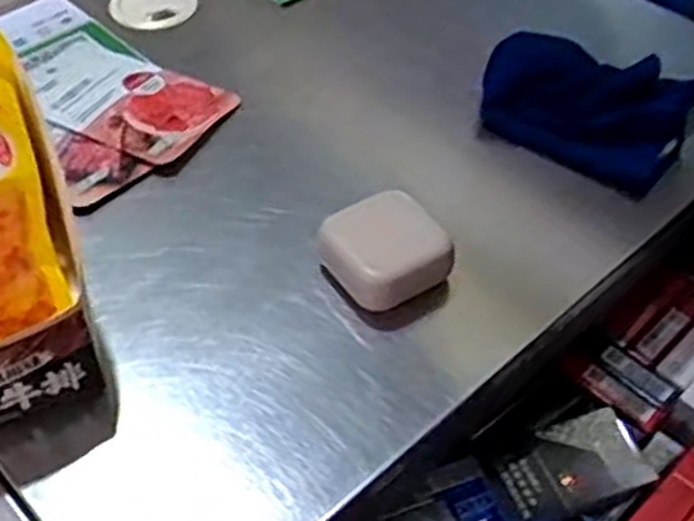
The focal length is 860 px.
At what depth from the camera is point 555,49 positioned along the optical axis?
1.991 feet

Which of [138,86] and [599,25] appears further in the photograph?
[599,25]

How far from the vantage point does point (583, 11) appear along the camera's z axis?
0.745 metres

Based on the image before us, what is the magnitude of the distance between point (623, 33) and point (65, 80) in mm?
468

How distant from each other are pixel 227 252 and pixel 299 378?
100 millimetres

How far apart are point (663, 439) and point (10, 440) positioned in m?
0.396

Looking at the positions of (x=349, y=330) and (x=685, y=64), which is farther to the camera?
(x=685, y=64)

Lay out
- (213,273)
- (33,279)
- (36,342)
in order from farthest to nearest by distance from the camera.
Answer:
(213,273) → (33,279) → (36,342)

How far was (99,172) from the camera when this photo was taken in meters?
0.546

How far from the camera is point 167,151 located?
1.845 feet

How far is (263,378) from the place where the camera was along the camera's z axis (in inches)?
17.81

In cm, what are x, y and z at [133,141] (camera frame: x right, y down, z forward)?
(-14.1, -7.9, 56.7)

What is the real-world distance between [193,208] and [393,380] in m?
0.171

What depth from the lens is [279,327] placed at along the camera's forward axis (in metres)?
0.477

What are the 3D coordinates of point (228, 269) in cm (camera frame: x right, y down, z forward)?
(-6.9, 0.5, 50.2)

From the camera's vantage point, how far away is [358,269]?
0.474 m

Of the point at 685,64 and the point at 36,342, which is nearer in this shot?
the point at 36,342

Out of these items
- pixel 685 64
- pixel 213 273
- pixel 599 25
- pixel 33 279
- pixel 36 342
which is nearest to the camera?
pixel 36 342

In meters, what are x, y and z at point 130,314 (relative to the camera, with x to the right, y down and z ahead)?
(-0.119, 0.030, 0.470)

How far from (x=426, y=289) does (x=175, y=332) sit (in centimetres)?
14.1

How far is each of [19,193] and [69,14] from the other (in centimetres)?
29.8

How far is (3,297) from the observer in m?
0.440

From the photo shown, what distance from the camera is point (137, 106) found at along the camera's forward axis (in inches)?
23.43
